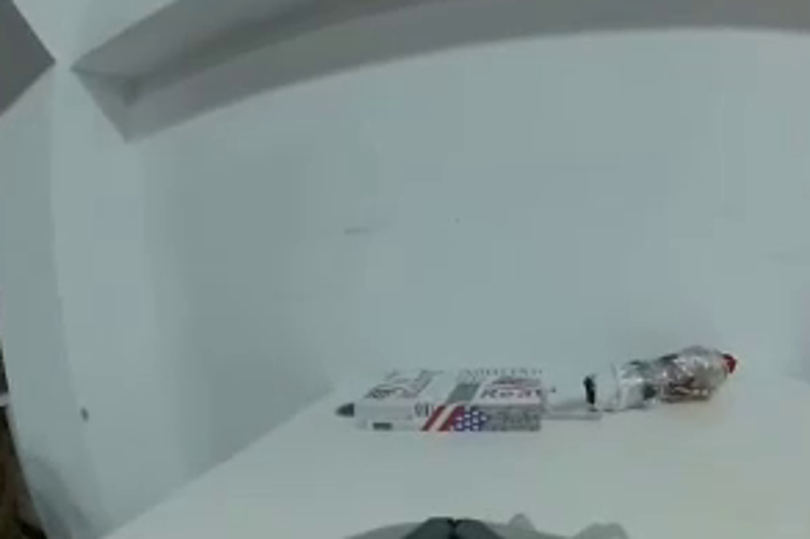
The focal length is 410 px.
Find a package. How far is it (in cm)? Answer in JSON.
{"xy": [421, 399], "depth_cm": 57.1}
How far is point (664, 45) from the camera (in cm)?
54.8
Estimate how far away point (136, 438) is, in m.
0.800
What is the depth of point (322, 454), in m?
0.491
